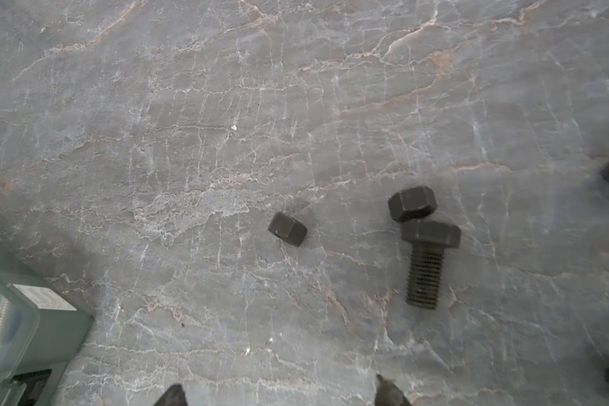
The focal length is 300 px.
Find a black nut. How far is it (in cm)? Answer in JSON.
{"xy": [287, 229], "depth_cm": 16.9}
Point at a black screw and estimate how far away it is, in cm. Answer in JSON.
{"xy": [426, 260], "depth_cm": 14.6}
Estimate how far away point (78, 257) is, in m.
0.240
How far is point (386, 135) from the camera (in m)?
0.186
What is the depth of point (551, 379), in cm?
13.4
